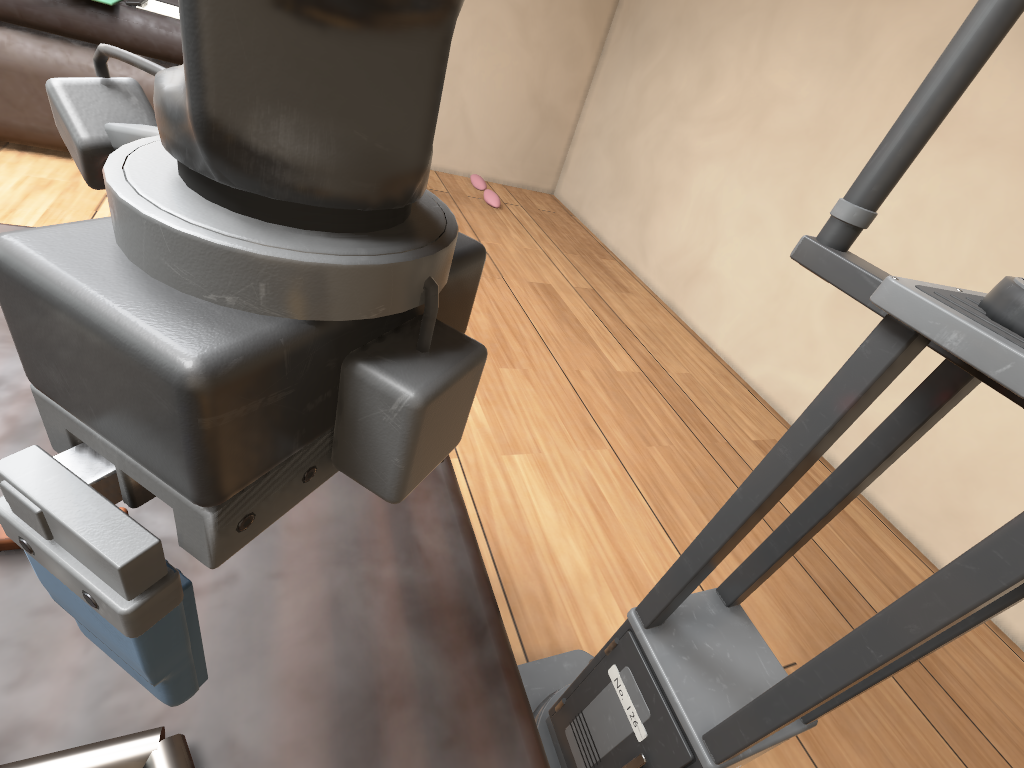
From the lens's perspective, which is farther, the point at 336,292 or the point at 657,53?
the point at 657,53

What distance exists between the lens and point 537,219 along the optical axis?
3.199 metres

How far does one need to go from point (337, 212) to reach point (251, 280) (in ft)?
0.067

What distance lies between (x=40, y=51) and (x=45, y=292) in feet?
8.744

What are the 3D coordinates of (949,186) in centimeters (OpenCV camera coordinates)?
(139.1, -62.8, 156.3)

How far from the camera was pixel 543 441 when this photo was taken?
4.938ft

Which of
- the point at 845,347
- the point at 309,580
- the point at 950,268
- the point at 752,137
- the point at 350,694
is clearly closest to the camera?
the point at 350,694

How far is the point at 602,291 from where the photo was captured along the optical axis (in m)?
2.571

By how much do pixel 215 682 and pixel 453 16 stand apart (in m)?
0.275

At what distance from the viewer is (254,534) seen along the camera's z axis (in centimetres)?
11.0

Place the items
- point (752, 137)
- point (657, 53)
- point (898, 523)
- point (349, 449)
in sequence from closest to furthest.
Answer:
1. point (349, 449)
2. point (898, 523)
3. point (752, 137)
4. point (657, 53)

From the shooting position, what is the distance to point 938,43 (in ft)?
5.225

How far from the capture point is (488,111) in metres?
3.250

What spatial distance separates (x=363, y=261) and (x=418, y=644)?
239mm

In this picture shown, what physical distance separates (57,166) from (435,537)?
2573 millimetres

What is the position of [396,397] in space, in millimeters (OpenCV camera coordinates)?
(-24, 3, 102)

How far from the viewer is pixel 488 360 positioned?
1.762 m

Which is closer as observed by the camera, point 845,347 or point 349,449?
point 349,449

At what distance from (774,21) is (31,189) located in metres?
3.005

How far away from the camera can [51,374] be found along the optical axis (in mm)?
94

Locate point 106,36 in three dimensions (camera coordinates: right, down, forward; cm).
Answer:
(-154.0, -131.9, 186.7)

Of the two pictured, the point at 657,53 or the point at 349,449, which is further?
the point at 657,53

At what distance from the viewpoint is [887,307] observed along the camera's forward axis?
13.41 inches
